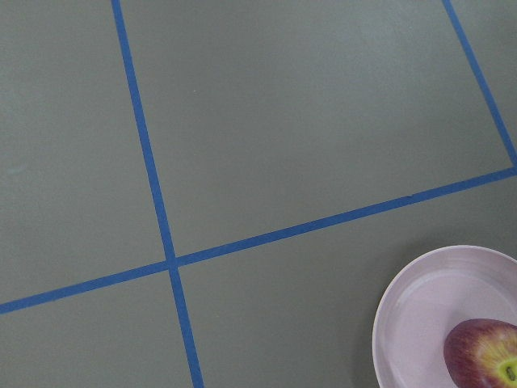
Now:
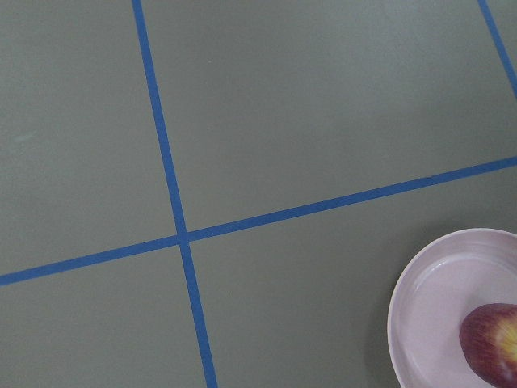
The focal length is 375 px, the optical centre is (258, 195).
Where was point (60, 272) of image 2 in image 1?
[53, 301]
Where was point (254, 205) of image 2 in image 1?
[240, 229]
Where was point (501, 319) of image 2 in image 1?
[480, 336]
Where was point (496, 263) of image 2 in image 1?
[477, 278]
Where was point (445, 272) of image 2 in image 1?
[428, 288]
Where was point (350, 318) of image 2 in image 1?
[336, 336]
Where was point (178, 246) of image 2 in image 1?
[167, 272]
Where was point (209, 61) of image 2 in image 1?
[194, 89]
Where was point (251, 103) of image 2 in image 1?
[235, 129]
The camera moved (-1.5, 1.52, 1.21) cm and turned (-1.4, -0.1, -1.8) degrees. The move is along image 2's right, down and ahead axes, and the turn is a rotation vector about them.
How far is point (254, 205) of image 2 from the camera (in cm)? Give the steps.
Same point in image 1: (240, 229)
Lens distortion: small
Without the rotation = (240, 229) rotated by (1.4, 0.1, 1.8) degrees = (240, 219)
Parallax in x = 240 - 254 = -14 px
Pixels from centre = 240 - 258 = -18 px
Depth = (focal length * move right - pixels from centre * move ahead) / parallax = (375 * (-1.5) - (-18) * 1.21) / (-14) = (-562.5 - (-21.78)) / (-14) = -540.72 / (-14) = 38.6 cm
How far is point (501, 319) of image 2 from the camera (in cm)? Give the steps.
Same point in image 1: (480, 336)
Lens distortion: small
Without the rotation = (480, 336) rotated by (1.4, 0.1, 1.8) degrees = (475, 333)
Parallax in x = 475 - 501 = -26 px
Pixels from centre = 475 - 258 = 217 px
Depth = (focal length * move right - pixels from centre * move ahead) / parallax = (375 * (-1.5) - 217 * 1.21) / (-26) = (-562.5 - 262.57) / (-26) = -825.07 / (-26) = 31.7 cm
